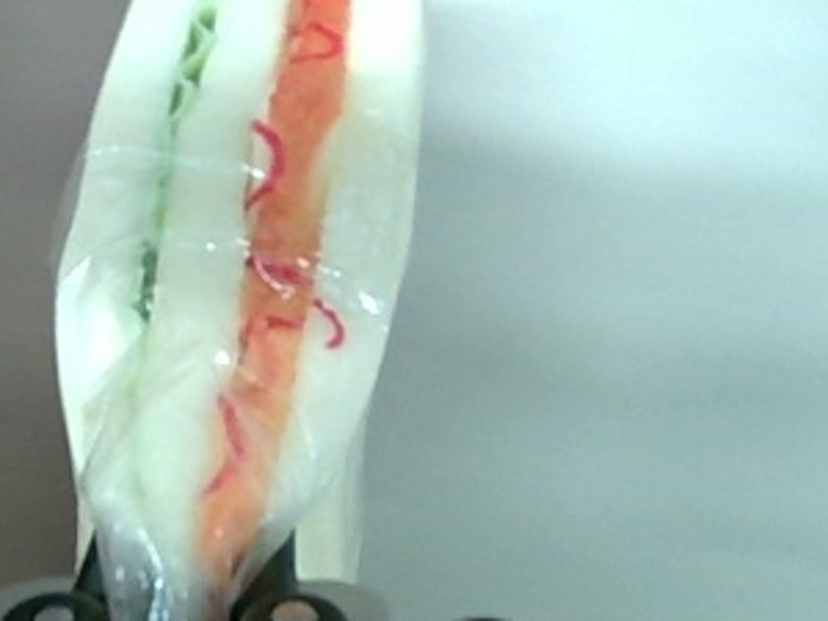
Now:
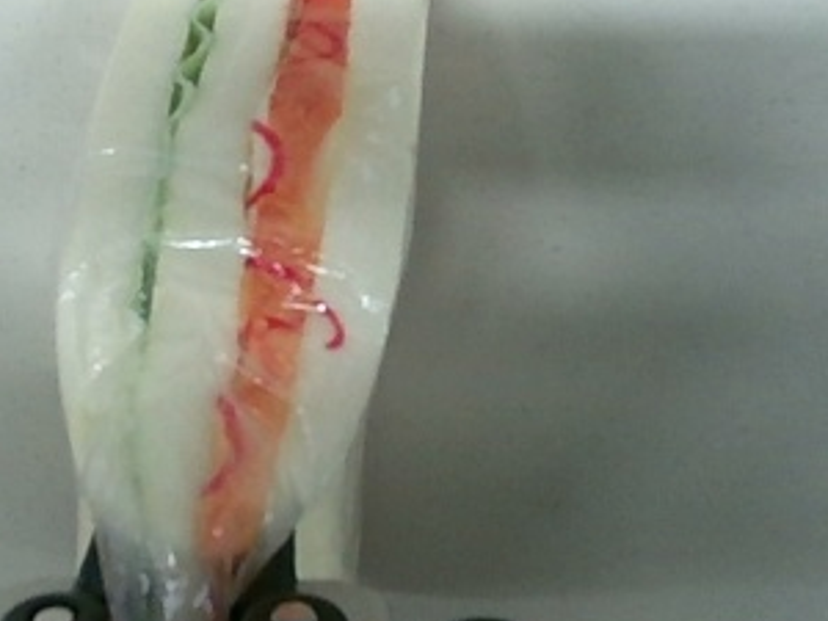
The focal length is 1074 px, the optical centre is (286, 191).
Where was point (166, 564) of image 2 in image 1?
moved
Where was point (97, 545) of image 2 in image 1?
on the gripper
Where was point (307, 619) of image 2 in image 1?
on the gripper
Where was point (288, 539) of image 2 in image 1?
on the gripper
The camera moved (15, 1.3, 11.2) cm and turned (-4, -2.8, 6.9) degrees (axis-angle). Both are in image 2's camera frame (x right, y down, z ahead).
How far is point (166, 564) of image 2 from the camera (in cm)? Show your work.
Match in image 1: it moved, so can't triangulate
Estimated depth ≈ 12.2 cm
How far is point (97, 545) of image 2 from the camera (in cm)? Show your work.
Match in image 1: it moves with the camera, so can't triangulate
Estimated depth ≈ 12.8 cm
